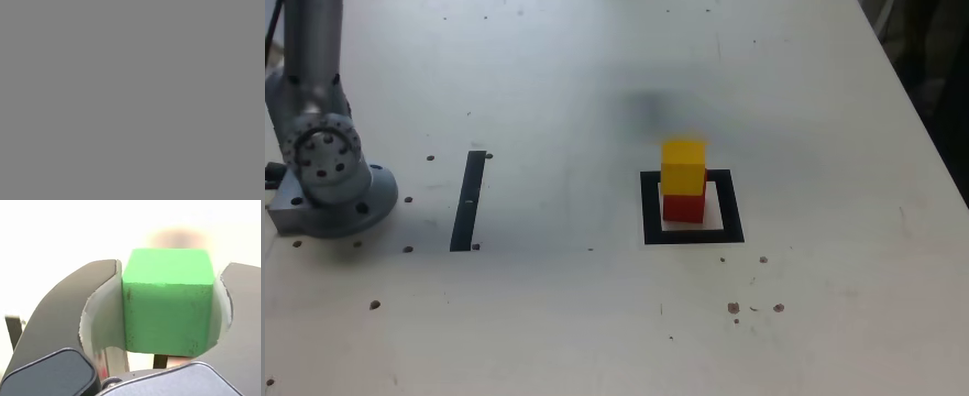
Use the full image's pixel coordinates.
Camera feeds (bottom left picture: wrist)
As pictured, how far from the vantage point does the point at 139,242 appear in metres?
0.280

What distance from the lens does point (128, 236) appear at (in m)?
0.277

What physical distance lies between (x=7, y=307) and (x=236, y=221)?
277 mm

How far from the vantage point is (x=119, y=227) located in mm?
273

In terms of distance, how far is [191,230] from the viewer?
272 millimetres

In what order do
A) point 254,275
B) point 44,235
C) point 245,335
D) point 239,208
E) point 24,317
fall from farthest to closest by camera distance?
1. point 24,317
2. point 44,235
3. point 239,208
4. point 254,275
5. point 245,335

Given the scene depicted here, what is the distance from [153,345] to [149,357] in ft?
0.837

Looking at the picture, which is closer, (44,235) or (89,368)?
(89,368)

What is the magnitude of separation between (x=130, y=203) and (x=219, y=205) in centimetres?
8.5

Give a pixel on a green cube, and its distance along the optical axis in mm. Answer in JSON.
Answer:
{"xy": [166, 299], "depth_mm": 102}

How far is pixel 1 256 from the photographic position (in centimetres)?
29.5

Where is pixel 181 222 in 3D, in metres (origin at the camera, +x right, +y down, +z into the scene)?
(0.051, -0.075, 0.268)

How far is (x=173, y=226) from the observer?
0.887ft

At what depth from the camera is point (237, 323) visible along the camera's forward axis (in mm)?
72

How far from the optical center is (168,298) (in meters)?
0.102

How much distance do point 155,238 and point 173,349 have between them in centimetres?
18.4

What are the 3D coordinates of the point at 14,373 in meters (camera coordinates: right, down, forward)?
(-0.030, 0.019, 0.069)

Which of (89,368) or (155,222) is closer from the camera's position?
(89,368)
